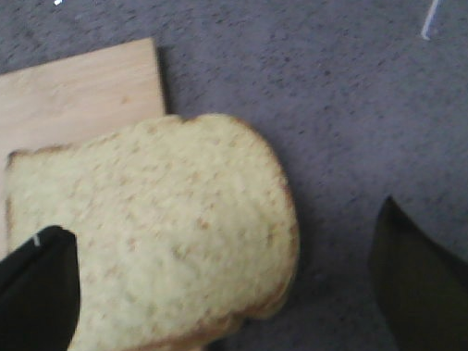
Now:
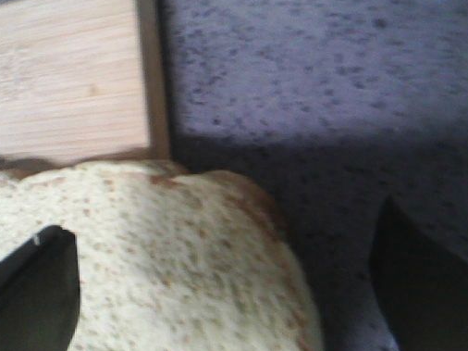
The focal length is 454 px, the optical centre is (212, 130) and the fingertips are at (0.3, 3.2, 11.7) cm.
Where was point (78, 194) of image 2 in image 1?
[129, 142]
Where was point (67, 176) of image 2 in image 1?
[121, 132]
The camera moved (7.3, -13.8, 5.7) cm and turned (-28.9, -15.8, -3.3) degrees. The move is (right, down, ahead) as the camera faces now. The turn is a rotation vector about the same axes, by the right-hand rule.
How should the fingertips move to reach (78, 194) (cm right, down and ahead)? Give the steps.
In image 1: (129, 142)
Lens distortion: small
Corrected for the turn = (129, 142) rotated by (28.9, 15.8, 3.3) degrees = (262, -107)
Shift in y = -107 − 194 = -301 px
Pixels from centre = -107 − 130 = -237 px
Depth = (focal length × move down − pixels from centre × move ahead) / shift = (454 × (-13.8) − (-237) × 5.7) / (-301) = (-6265.2 − (-1350.9)) / (-301) = -4914.3 / (-301) = 16.3 cm
Right of the camera = (x − centre x) × depth / focal length = (78 − 212) × 16.3 / 454 = -4.8 cm
Down from the camera = (y − centre y) × depth / focal length = (194 − 130) × 16.3 / 454 = 2.3 cm
Offset = (right, down, depth) − fingertips = (-4.8, 2.3, 16.3) − (0.3, 3.2, 11.7) = (-5.1, -0.9, 4.6) cm
Would closing now pinch that exact spot? no
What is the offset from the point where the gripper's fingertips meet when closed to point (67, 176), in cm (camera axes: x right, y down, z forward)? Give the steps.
In image 1: (121, 132)
Lens distortion: small
Corrected for the turn = (121, 132) rotated by (28.9, 15.8, 3.3) degrees = (254, -120)
Shift in y = -120 − 176 = -296 px
Pixels from centre = -120 − 130 = -250 px
Depth = (focal length × move down − pixels from centre × move ahead) / shift = (454 × (-13.8) − (-250) × 5.7) / (-296) = (-6265.2 − (-1425)) / (-296) = -4840.2 / (-296) = 16.4 cm
Right of the camera = (x − centre x) × depth / focal length = (67 − 212) × 16.4 / 454 = -5.2 cm
Down from the camera = (y − centre y) × depth / focal length = (176 − 130) × 16.4 / 454 = 1.7 cm
Offset = (right, down, depth) − fingertips = (-5.2, 1.7, 16.4) − (0.3, 3.2, 11.7) = (-5.5, -1.5, 4.7) cm
Would closing now pinch that exact spot? no
